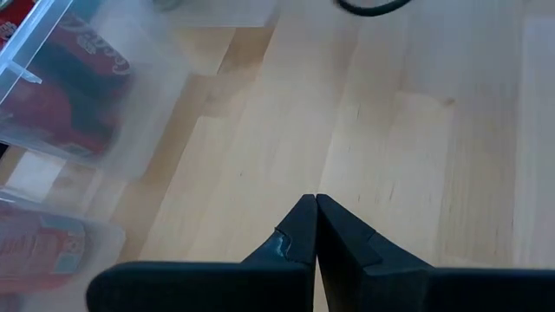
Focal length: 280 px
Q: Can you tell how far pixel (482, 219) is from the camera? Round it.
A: Close to 8 inches.
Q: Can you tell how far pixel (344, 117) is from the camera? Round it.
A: Close to 11 inches.
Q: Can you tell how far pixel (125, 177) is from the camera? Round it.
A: Close to 12 inches.
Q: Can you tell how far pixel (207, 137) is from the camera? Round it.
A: Close to 11 inches.
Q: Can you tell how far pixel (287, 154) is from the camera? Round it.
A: Close to 10 inches.
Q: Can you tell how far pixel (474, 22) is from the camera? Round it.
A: Close to 11 inches.
